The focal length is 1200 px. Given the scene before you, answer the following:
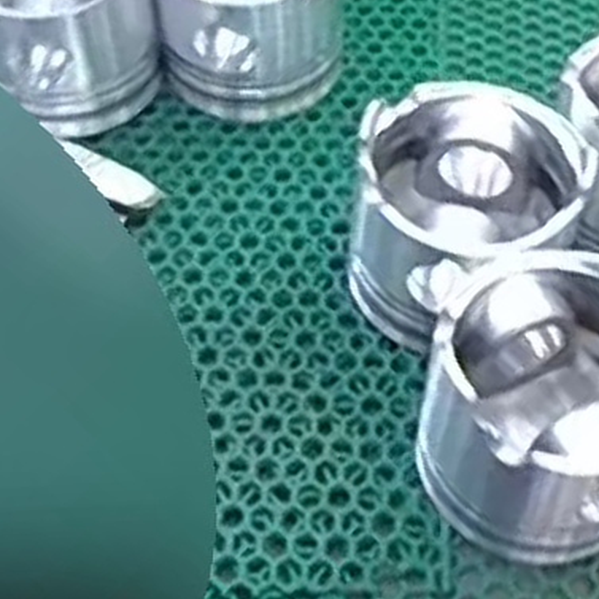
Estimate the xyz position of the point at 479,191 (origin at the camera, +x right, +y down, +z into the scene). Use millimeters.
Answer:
(78, -47, 518)

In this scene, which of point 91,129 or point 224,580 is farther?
point 91,129

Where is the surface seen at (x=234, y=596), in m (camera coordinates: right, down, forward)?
(-0.024, 0.110, 0.453)

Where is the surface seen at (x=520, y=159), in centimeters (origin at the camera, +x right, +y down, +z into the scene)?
(9.4, -6.0, 50.6)

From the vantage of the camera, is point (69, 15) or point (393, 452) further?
point (69, 15)

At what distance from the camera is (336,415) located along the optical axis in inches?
19.51

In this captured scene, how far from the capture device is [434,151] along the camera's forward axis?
507 millimetres

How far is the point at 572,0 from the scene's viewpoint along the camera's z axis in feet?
2.15

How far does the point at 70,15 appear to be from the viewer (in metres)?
0.54

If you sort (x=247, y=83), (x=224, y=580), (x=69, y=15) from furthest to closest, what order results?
(x=247, y=83)
(x=69, y=15)
(x=224, y=580)

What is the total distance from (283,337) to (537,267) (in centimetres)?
12.1

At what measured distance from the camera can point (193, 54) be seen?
557 millimetres

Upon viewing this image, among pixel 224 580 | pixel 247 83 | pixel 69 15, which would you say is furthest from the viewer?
pixel 247 83

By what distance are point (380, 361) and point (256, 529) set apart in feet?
0.29

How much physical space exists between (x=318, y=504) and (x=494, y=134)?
171 millimetres

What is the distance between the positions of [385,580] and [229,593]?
58 millimetres

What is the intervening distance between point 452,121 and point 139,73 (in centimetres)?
16.4

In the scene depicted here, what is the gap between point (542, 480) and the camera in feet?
1.47

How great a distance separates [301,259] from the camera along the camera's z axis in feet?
1.77

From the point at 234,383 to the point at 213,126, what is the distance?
5.89 inches

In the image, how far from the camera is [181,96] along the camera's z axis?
60.0 centimetres

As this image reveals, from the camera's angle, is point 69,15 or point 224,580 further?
point 69,15

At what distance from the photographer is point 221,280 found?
534 millimetres
